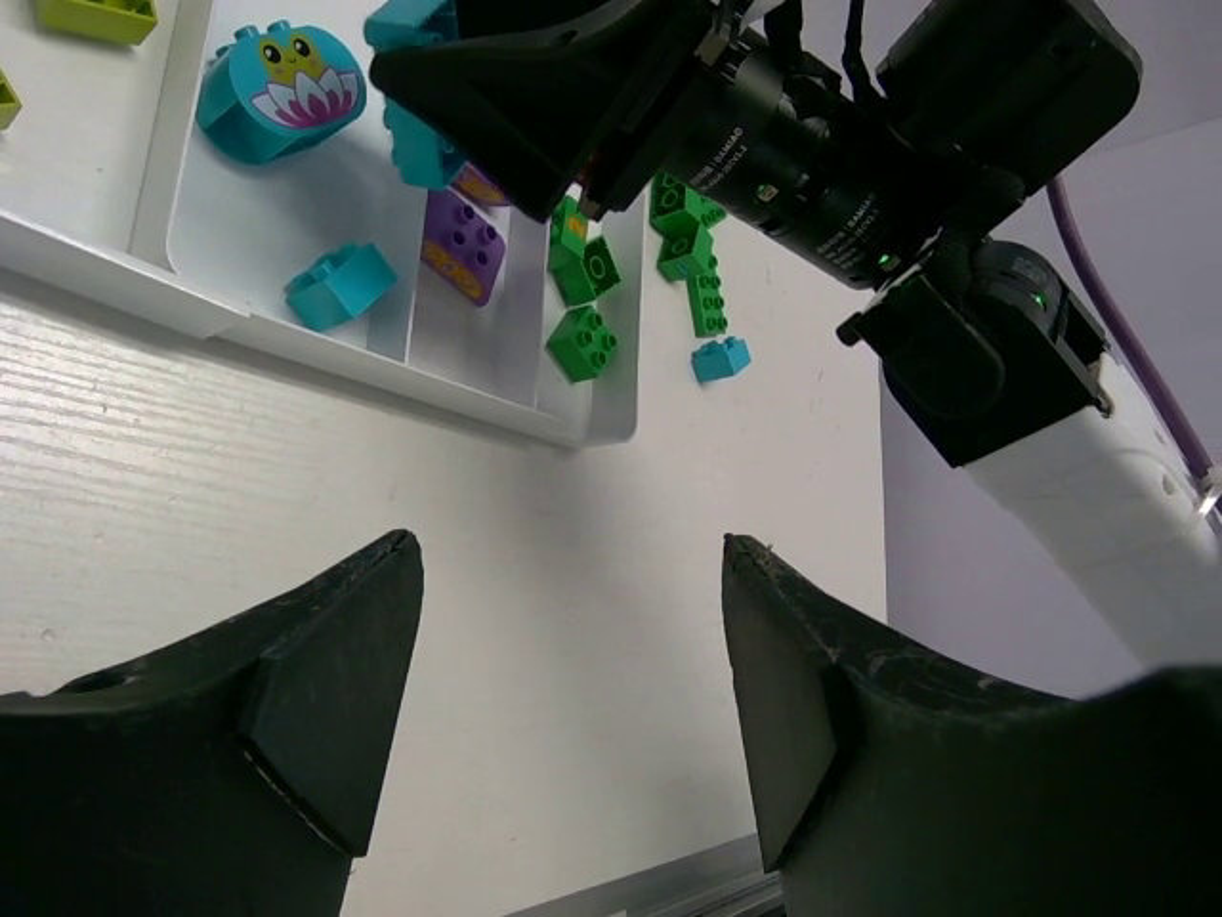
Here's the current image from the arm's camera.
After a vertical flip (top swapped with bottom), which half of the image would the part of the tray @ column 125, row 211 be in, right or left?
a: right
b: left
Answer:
b
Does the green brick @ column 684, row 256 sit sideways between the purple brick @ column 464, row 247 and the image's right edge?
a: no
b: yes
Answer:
b
